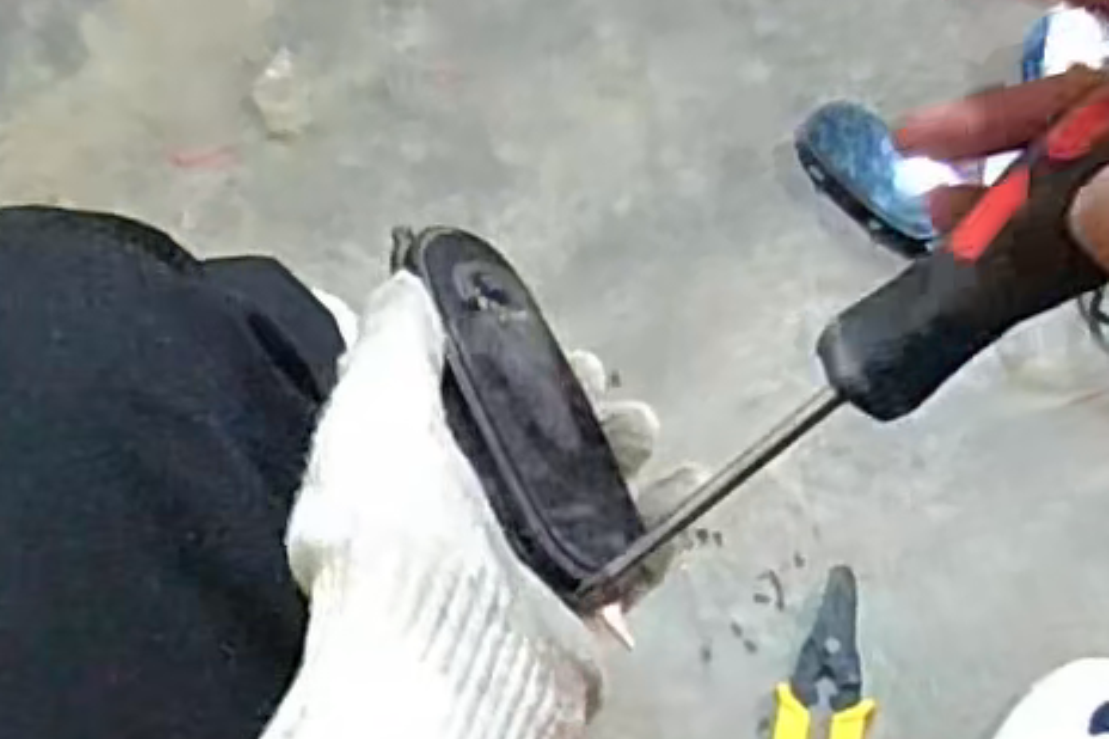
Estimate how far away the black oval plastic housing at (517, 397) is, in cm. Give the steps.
Opposite edges: (408, 229), (608, 604)
Actual size ≈ 12.9 cm
Size in pixels = √((608 - 408)² + (604 - 229)²) = 425 px
Focal length ≈ 1370 px
Distance = focal length × actual size / size in pixels = 1370 × 12.9 / 425 = 41.6 cm
